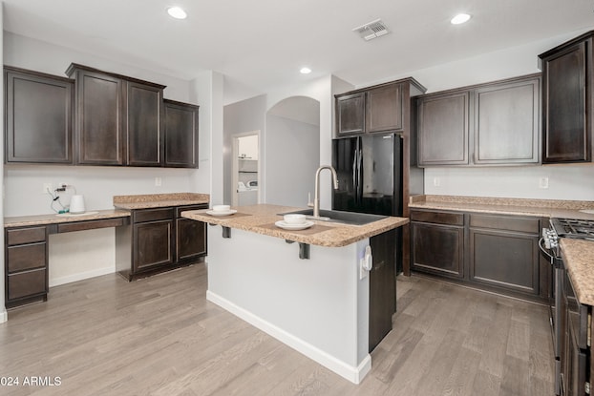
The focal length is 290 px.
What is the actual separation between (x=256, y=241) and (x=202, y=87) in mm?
2933

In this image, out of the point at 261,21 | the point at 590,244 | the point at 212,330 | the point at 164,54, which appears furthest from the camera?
the point at 164,54

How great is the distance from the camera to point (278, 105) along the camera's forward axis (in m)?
5.11

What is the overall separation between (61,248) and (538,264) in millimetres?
5003

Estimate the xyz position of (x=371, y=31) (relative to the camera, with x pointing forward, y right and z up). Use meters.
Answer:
(2.88, 0.76, 1.69)

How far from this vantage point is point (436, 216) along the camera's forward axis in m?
3.25

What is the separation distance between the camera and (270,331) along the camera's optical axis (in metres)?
2.21

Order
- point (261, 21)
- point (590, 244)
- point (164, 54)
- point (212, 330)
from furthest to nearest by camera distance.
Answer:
point (164, 54), point (261, 21), point (212, 330), point (590, 244)

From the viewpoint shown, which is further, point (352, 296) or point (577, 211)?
point (577, 211)

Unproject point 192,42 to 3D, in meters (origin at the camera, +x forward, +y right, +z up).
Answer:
(3.17, -1.16, 1.73)

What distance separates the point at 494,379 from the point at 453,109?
2.76 metres

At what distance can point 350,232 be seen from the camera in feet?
5.30

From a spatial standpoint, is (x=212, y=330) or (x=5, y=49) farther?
(x=5, y=49)

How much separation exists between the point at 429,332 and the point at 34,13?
174 inches

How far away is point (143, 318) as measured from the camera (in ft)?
8.13

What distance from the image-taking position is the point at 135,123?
137 inches

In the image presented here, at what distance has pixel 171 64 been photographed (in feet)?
12.4

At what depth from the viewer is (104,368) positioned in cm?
183

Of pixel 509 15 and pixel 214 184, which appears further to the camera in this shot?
pixel 214 184

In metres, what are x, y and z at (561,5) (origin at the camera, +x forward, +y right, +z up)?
(2.41, 2.25, 1.65)

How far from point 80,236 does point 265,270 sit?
103 inches

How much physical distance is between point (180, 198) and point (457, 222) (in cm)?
374

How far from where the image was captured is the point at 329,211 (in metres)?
2.49
